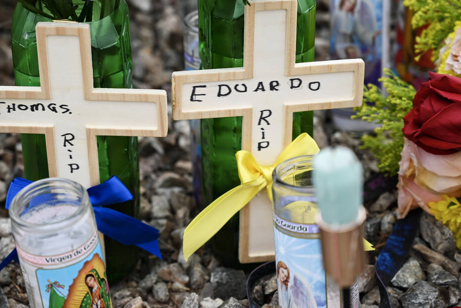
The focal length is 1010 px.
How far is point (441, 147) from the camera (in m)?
0.80
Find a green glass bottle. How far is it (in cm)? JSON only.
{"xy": [231, 55], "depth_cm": 80.1}
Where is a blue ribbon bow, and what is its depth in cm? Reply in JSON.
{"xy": [102, 218], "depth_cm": 81.9}
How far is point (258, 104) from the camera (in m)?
0.80
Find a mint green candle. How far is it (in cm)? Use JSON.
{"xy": [338, 184], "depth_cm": 58.7}
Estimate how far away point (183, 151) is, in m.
1.09
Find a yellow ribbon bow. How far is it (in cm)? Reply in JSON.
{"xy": [240, 193], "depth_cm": 81.1}
